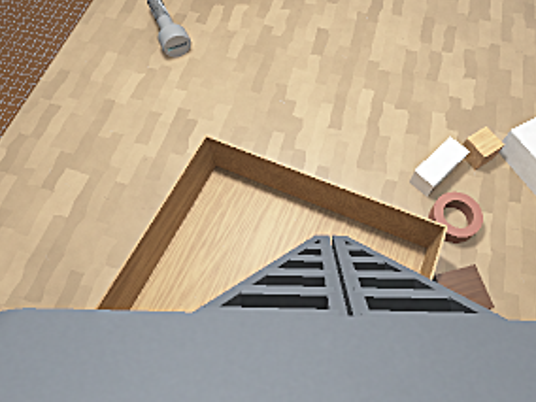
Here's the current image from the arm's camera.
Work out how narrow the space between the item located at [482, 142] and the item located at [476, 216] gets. 47 mm
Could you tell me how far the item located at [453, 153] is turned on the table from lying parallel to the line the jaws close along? 45 deg
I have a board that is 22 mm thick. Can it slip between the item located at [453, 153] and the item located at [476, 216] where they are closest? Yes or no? no
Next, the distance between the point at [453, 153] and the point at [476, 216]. 73 mm
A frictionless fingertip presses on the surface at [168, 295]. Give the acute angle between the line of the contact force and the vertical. 0 deg
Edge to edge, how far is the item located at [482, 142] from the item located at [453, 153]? 8 mm
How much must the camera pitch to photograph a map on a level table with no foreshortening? 25 deg
